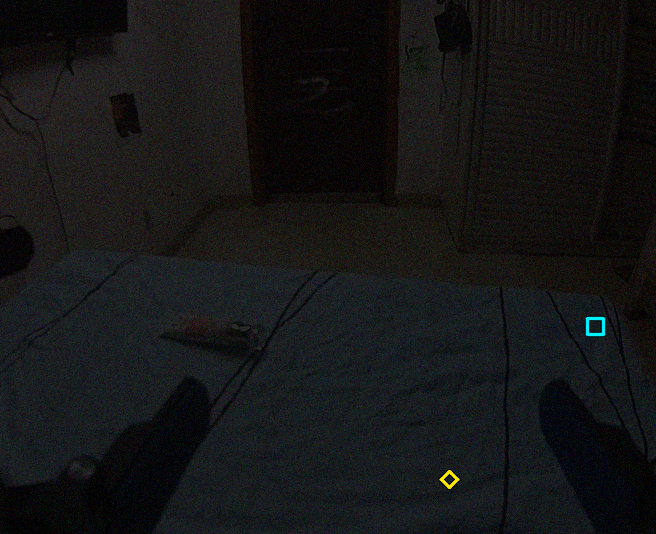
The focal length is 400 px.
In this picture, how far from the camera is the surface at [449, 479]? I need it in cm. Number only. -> 18
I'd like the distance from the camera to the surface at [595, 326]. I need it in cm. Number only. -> 27
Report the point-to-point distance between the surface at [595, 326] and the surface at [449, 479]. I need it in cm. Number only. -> 19
